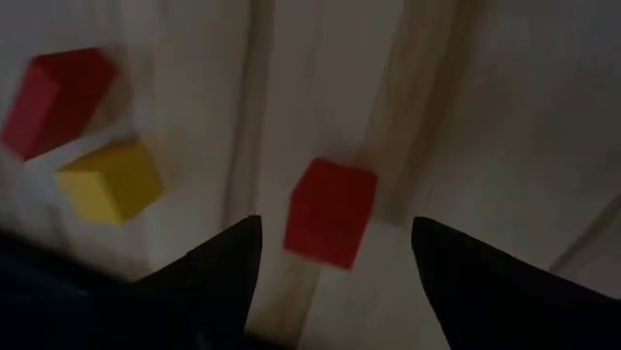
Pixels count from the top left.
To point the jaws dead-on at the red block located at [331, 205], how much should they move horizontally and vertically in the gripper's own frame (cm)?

0.3 cm to the left, then 0.5 cm up

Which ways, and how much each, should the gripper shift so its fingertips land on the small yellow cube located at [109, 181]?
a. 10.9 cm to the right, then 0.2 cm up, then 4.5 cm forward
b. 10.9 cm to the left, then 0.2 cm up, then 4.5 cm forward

b

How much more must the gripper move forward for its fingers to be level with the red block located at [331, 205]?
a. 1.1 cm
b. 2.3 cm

a

